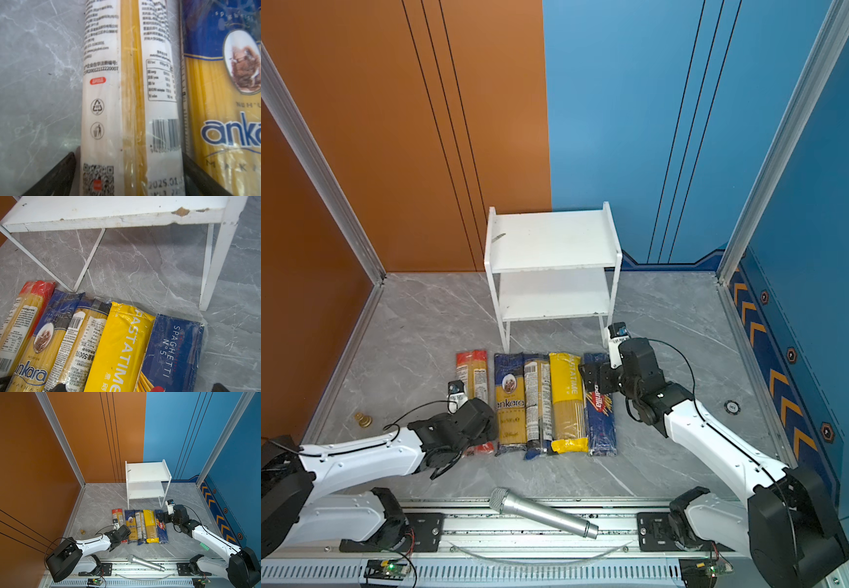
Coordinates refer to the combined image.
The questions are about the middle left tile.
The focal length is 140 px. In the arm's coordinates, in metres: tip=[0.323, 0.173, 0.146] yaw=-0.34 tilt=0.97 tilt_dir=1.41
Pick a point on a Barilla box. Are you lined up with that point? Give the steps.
Barilla box: pixel (175, 354)
Going straight down, the gripper lands at: (158, 389)
Offset right in the image ≈ 0.025 m
Offset up in the image ≈ 0.040 m
Image right, in the arm's axes = (cos(yaw), sin(yaw)) = (cos(-0.34), sin(-0.34)) = (0.943, -0.333)
Image up, in the arm's axes = (-sin(yaw), cos(yaw)) = (0.333, 0.943)
Move = offset right * image right + offset up * image up = 0.025 * (0.943, -0.333) + 0.040 * (0.333, 0.943) = (0.037, 0.029) m
New position = tip + move = (0.323, 0.173) + (0.037, 0.029) = (0.360, 0.202) m
Length of the move = sqrt(0.037^2 + 0.029^2) = 0.047 m
Lined up (within 0.02 m)? 0.047 >= 0.02, so no
